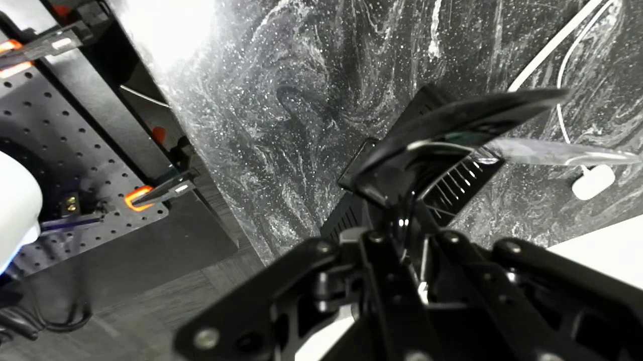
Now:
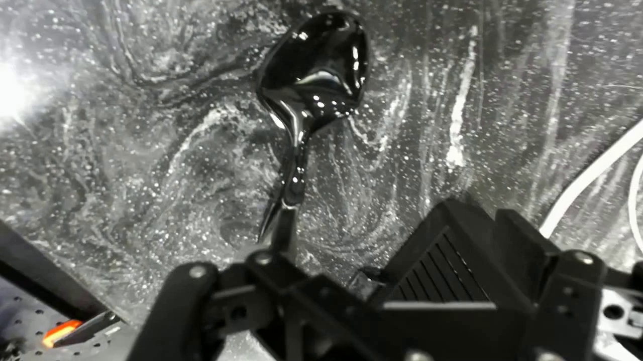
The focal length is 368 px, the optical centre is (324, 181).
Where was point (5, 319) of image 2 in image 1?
[99, 179]
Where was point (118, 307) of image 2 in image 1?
[201, 149]
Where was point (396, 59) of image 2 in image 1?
out of view
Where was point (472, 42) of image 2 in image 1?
out of view
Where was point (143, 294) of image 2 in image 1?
[219, 140]
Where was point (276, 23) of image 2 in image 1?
out of view
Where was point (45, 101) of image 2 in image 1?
out of view
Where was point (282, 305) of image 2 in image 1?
on the gripper
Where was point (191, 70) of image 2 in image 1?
out of view
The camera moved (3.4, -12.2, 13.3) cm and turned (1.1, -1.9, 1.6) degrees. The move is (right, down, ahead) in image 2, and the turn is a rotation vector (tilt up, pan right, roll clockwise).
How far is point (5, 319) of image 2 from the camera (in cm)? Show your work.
Match in image 1: (99, 179)
Lens distortion: small
With the camera's turn undone = (99, 179) rotated by (-1.1, 1.9, -1.6) degrees = (116, 192)
Parallax in y = 192 - 319 = -127 px
Pixels from centre = 192 - 181 = 11 px
Depth = (focal length × move down - pixels from centre × move ahead) / parallax = (368 × (-12.2) - 11 × 13.3) / (-127) = (-4489.6 - 146.3) / (-127) = -4635.9 / (-127) = 36.5 cm
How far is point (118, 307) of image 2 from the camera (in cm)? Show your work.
Match in image 1: (201, 149)
Lens distortion: small
With the camera's turn undone = (201, 149) rotated by (-1.1, 1.9, -1.6) degrees = (214, 160)
Parallax in y = 160 - 307 = -147 px
Pixels from centre = 160 - 181 = -21 px
Depth = (focal length × move down - pixels from centre × move ahead) / parallax = (368 × (-12.2) - (-21) × 13.3) / (-147) = (-4489.6 - (-279.3)) / (-147) = -4210.3 / (-147) = 28.6 cm
